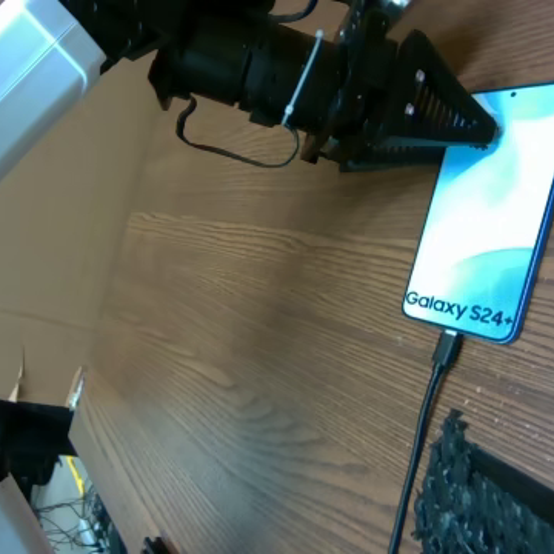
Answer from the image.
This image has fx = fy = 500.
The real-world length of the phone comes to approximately 0.158 metres.
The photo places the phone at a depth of 0.311 metres.
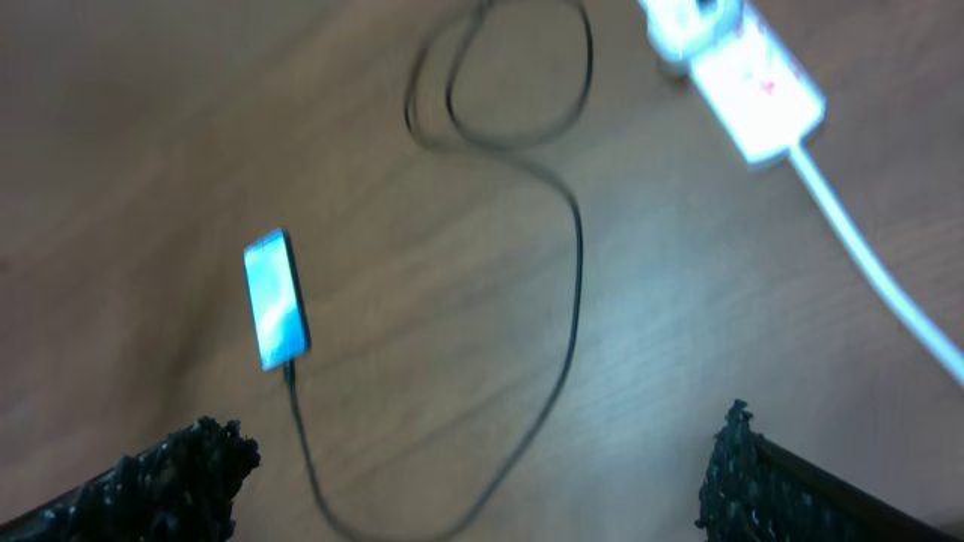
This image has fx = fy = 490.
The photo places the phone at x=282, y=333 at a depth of 0.584 metres.
